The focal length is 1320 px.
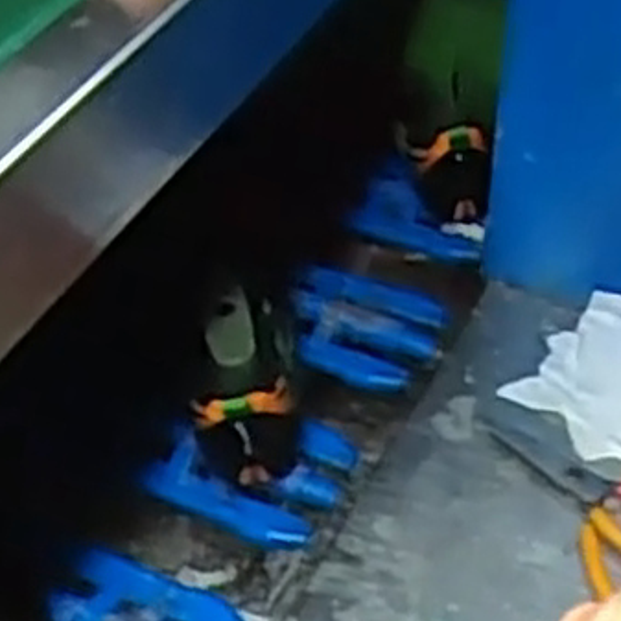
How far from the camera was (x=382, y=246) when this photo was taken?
116.9 cm

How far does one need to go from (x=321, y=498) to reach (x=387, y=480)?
5.9cm

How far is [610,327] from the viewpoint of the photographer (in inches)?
36.22

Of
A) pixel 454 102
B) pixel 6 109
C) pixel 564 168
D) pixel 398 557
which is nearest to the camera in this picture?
pixel 6 109

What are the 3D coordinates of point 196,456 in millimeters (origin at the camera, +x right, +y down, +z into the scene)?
(-75, 95, 891)

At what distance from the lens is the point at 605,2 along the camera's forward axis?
0.805 meters

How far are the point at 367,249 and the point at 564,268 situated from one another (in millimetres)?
260

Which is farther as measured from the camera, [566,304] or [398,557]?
[566,304]

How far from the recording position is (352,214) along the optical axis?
115.8 cm

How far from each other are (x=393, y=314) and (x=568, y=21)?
0.277 meters

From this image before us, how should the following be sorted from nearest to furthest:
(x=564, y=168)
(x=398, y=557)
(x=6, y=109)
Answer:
1. (x=6, y=109)
2. (x=398, y=557)
3. (x=564, y=168)

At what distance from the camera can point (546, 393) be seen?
90.2cm

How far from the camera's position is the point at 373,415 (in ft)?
3.466

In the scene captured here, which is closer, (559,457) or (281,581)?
(559,457)

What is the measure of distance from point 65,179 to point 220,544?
0.981 ft

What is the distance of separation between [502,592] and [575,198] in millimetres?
282

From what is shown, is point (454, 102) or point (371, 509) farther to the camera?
point (454, 102)

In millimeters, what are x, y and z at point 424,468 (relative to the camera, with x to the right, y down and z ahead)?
(73, 99, 851)

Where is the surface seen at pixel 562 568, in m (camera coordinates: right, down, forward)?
(0.151, 0.153, 0.806)

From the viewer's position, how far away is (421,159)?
3.460ft

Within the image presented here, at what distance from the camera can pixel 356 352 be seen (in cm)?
98.1

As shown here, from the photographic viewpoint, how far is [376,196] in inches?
45.09

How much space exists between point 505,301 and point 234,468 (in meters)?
0.240
